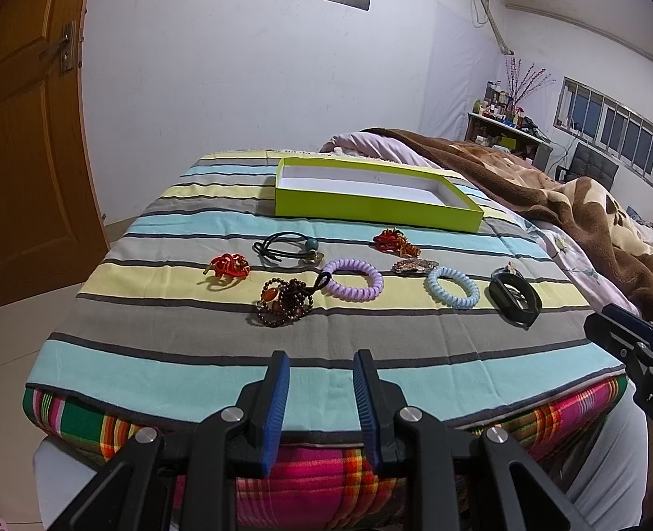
**Give the depth of the spot at pixel (398, 391) relative to the camera. I need it in inches. Roughly is fine. Leave out the unit.**
4

**how about the striped bed cover at (182, 379), is it farther than 2.9in from the camera**
yes

**Depth of the spot at pixel (517, 126) from the viewer in inches? Roughly is fine. Leave out the unit.**
78

**What's the depth to the spot at pixel (200, 164) in inches? Roughly is fine. Leave out the unit.**
19

**In this picture, how far from the camera is the spot at pixel (149, 65) in inches? Roughly is fine. Leave out the unit.**
34

**Depth to the spot at pixel (343, 298), please. I need it in inches. Roughly is fine. Leave out the unit.**
9

**Distance from camera: which is greater, the spot at pixel (290, 436) or the spot at pixel (383, 457)?**
spot at pixel (290, 436)

